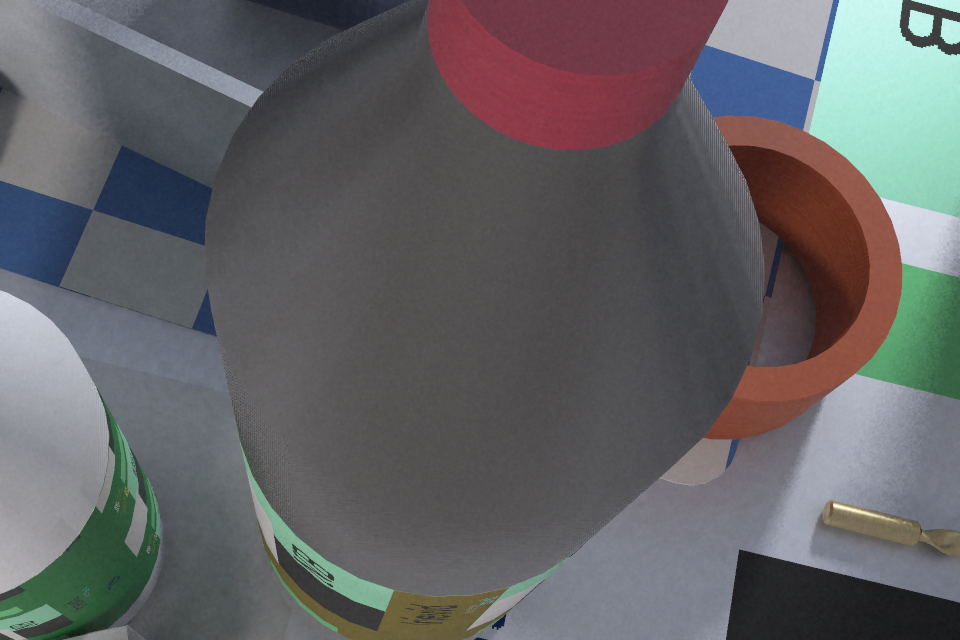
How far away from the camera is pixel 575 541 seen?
0.752 feet

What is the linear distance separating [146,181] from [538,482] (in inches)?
11.88

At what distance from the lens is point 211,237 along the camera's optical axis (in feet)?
0.646

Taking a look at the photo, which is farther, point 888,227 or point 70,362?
point 888,227

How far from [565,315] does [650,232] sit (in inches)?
0.58

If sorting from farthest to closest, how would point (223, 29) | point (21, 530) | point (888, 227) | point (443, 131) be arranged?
point (223, 29), point (888, 227), point (21, 530), point (443, 131)

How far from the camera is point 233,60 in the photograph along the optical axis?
466 millimetres

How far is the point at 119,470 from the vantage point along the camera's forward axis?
12.40 inches

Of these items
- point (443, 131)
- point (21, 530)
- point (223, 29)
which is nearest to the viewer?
point (443, 131)

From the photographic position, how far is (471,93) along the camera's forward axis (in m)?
0.138

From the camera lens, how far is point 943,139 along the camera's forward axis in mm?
495

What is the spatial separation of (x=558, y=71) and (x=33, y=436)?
17.4 cm

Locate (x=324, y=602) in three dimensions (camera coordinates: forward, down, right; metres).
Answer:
(0.323, 0.070, -0.038)

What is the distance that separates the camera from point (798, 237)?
46.2 centimetres

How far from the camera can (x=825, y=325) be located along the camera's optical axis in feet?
1.479

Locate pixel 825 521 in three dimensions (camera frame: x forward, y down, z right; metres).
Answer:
(0.436, 0.067, 0.115)

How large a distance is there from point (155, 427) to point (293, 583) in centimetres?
10.7

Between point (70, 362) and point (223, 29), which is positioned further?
point (223, 29)

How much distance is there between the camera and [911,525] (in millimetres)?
434

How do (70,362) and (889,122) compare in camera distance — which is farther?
(889,122)

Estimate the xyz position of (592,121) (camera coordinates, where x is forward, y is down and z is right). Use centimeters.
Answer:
(13.5, -2.0, 1.2)

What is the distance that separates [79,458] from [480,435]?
5.12 inches

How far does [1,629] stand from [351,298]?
0.674 feet
